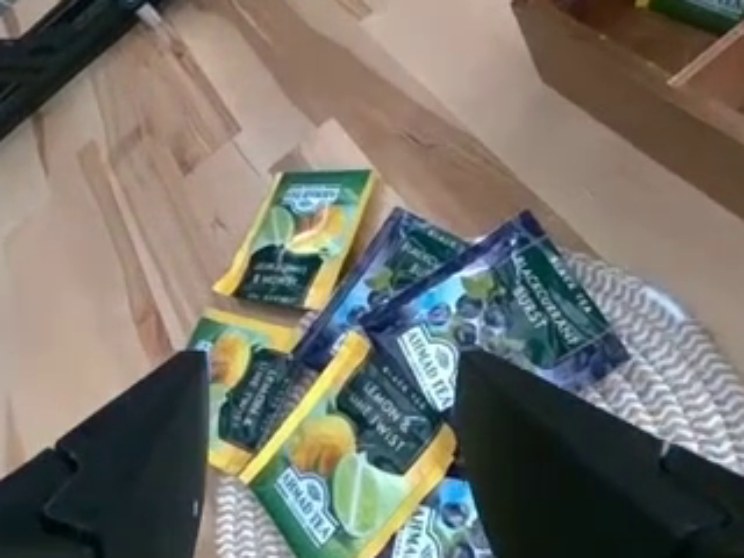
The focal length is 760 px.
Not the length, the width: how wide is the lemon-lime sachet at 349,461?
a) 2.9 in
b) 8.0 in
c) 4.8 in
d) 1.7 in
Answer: a) 2.9 in
